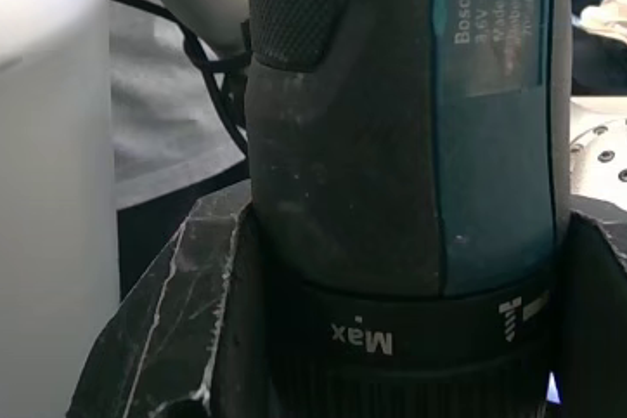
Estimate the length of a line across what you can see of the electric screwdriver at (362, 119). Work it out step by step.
True size ~ 3.5 cm
Opposite edges: (248, 119), (567, 119)
Apparent size = 567 - 248 = 319 px
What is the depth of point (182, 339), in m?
0.061
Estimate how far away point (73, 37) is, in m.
0.154
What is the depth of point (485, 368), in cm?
7.7
